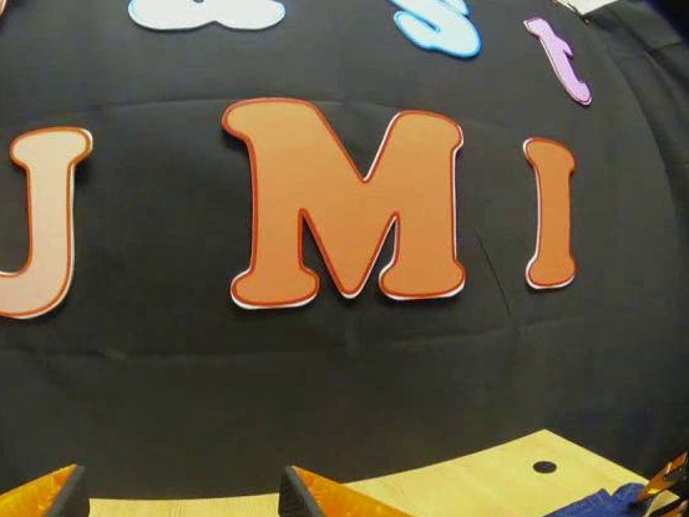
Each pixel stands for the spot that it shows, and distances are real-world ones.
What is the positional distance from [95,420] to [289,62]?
26.80 inches

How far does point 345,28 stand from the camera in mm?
546

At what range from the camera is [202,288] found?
502mm

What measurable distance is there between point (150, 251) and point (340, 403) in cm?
39.7

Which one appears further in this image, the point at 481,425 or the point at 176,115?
the point at 481,425

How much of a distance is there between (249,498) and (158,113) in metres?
0.738

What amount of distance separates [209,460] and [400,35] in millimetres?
857

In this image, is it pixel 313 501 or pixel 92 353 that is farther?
pixel 92 353

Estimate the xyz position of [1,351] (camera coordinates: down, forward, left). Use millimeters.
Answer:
(148, 399, 481)

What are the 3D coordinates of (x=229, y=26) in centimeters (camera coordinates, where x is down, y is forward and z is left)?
(-40.0, 49.4, 12.5)

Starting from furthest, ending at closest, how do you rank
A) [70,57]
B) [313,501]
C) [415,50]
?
[415,50]
[70,57]
[313,501]

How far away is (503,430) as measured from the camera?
813mm

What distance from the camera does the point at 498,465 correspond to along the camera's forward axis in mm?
754

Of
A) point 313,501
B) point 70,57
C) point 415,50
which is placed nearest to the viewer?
point 313,501

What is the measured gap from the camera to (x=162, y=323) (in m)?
0.486

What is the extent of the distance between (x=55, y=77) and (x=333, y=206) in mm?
456

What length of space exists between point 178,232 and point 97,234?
0.110m

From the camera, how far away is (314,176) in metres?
0.534

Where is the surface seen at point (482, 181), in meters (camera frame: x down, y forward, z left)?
(-0.145, 0.634, -0.241)

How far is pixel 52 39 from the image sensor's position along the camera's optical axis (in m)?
0.407

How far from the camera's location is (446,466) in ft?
2.517

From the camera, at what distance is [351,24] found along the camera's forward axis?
549 millimetres

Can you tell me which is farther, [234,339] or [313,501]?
[234,339]
